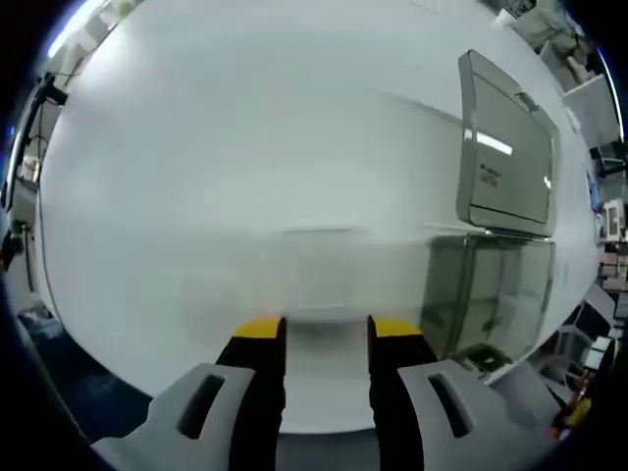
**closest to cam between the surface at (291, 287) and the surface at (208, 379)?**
The surface at (208, 379).

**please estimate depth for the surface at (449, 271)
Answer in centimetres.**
Approximately 11.2 cm.

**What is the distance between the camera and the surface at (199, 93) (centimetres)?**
Approximately 12.4 cm.

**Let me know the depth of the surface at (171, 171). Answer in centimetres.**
Approximately 12.1 cm.

